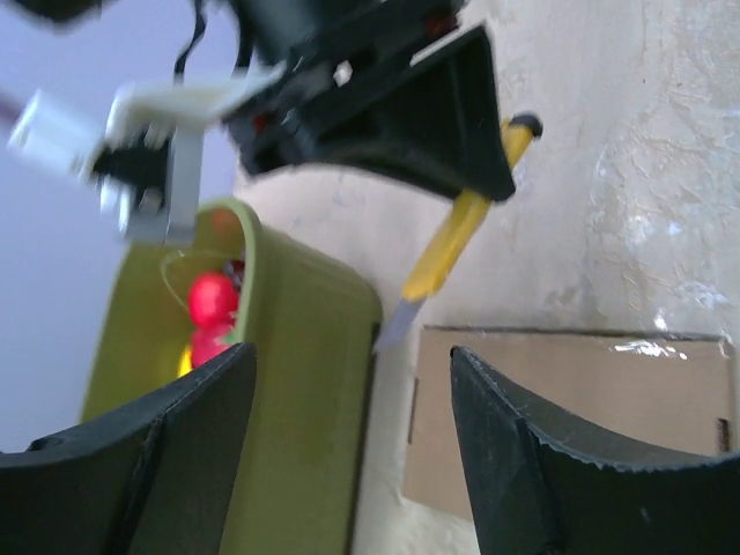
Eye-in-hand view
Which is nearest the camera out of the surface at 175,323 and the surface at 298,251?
the surface at 298,251
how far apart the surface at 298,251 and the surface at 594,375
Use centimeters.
23.3 cm
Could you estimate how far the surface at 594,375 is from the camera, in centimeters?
27.2 cm
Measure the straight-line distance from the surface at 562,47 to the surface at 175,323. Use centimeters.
49.1 cm
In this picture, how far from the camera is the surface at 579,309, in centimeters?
32.0 cm
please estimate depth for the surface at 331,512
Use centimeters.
36.8 cm
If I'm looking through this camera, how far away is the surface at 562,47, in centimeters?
38.4 cm
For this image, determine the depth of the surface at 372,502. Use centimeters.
39.5 cm
